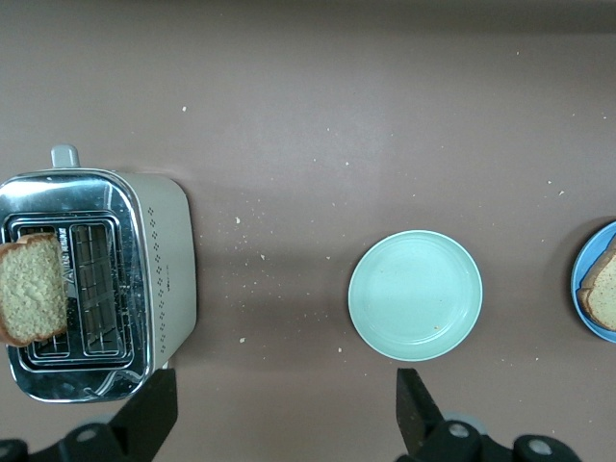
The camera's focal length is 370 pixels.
**With the least rotation, the arm should get the toaster off the edge of the image. Should the camera yaw left or right?**
Right.

**Would lifting the toaster straight up in the picture leave it on the right side of the image?**
No.

